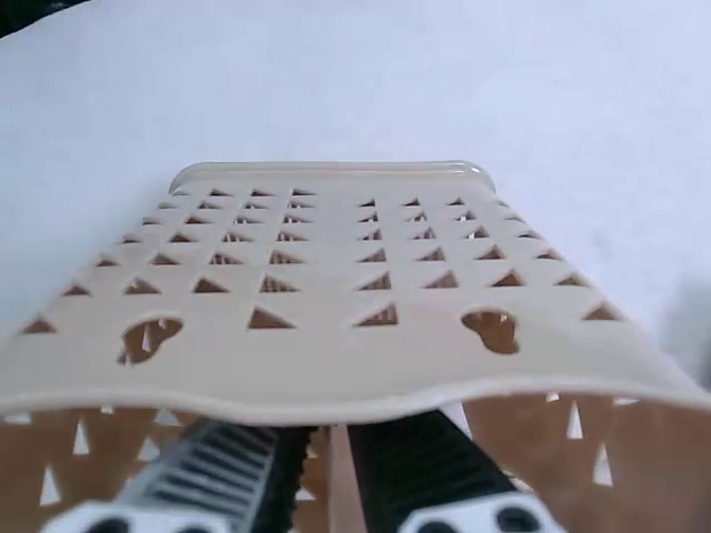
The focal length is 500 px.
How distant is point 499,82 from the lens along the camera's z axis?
265mm

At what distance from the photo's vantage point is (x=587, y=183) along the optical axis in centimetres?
25.3

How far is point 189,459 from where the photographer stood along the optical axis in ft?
0.290

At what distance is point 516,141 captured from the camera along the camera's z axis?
0.850ft

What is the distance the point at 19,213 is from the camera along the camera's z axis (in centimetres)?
27.8

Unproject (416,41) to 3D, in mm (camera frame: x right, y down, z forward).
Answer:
(33, -123, 272)

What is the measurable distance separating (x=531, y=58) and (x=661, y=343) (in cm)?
15.8

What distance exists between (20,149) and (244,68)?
0.135 m

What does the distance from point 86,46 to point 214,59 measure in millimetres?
77

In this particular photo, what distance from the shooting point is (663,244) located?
246 mm

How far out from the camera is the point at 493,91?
26.4cm

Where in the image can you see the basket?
(321, 277)

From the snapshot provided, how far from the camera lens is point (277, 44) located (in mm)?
278

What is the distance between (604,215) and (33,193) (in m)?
0.304

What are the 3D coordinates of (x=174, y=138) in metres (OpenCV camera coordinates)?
(-0.099, -0.072, 0.276)
